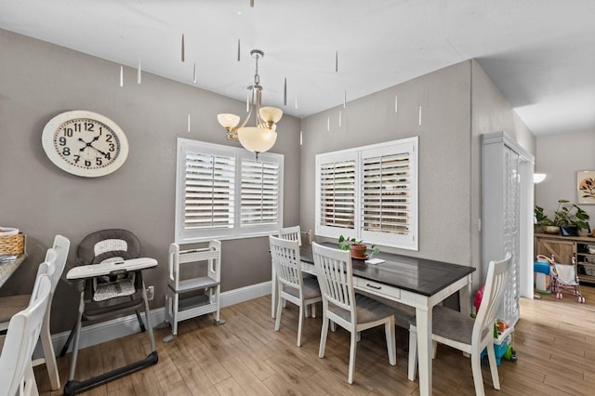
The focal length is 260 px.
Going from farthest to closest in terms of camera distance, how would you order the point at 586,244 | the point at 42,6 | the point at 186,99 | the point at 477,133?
1. the point at 586,244
2. the point at 186,99
3. the point at 477,133
4. the point at 42,6

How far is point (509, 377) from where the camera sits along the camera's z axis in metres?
2.03

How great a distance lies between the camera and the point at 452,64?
8.27 ft

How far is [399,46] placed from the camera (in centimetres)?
224

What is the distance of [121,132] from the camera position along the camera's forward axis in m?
2.53

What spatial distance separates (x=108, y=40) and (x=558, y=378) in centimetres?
450

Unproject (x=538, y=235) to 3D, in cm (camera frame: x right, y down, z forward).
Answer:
(413, 65, 452)

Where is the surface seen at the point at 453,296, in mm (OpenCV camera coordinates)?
(1484, 935, 2516)

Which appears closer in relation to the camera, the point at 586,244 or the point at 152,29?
the point at 152,29

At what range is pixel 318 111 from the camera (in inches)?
152

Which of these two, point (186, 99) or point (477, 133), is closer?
point (477, 133)

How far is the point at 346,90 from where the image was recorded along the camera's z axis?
10.3 ft

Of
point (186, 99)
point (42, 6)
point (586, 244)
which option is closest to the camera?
point (42, 6)

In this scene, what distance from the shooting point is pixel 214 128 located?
10.6 ft

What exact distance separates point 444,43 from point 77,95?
3238 millimetres

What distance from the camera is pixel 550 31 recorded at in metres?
2.02

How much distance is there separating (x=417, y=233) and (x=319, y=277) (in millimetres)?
1237

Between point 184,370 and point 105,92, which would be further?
point 105,92

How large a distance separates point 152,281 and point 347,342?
6.85 feet

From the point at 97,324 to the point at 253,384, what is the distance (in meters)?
1.64

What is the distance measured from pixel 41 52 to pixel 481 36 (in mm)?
3620

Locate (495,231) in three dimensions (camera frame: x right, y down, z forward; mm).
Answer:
(1839, 316, 2457)

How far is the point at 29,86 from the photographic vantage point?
2184 millimetres
